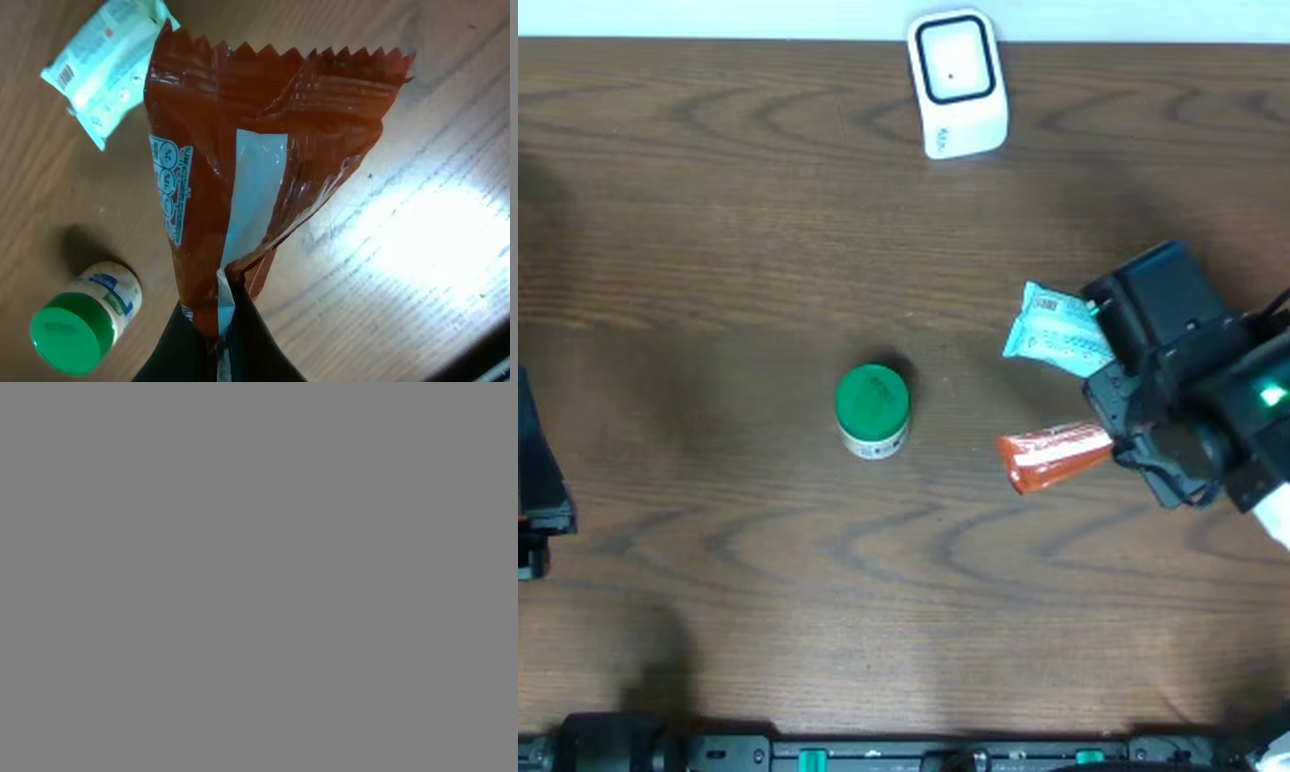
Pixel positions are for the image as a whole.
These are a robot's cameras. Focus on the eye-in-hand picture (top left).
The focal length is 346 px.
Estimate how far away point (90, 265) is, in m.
0.361
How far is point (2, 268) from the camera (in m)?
0.396
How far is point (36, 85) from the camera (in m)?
0.321
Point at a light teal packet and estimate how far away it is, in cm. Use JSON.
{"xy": [107, 64], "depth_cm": 27.0}
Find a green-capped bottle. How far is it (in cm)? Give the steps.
Position in the image: (85, 319)
Edge pixels: (65, 292), (115, 343)
Span in the image = √((115 − 65)² + (343 − 292)²) = 71 px
Physical span ≈ 6.1 cm
Depth = focal length × physical span ÷ span in the image = 346 × 6.1 ÷ 71 = 29.7 cm
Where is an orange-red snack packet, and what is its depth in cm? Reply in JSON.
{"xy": [265, 159], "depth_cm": 7.1}
